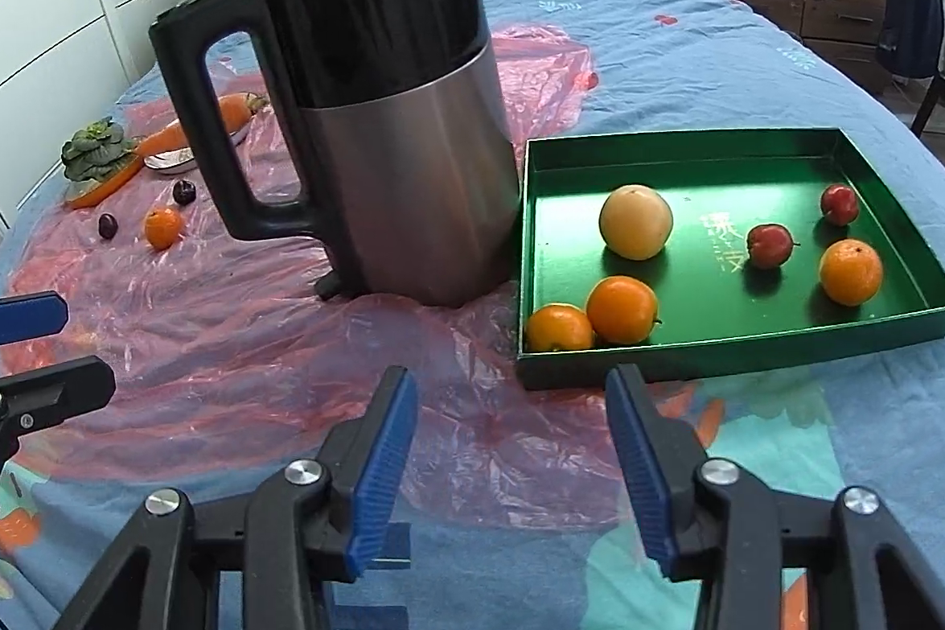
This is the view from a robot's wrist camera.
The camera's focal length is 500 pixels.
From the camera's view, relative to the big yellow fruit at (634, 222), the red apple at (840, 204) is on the right.
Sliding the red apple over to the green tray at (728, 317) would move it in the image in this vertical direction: down.
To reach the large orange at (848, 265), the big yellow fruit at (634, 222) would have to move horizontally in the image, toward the right.
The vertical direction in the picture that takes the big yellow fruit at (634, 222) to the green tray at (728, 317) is down.
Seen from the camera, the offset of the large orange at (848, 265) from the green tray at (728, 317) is 3.1 in right, 1.3 in up and 1.0 in back.
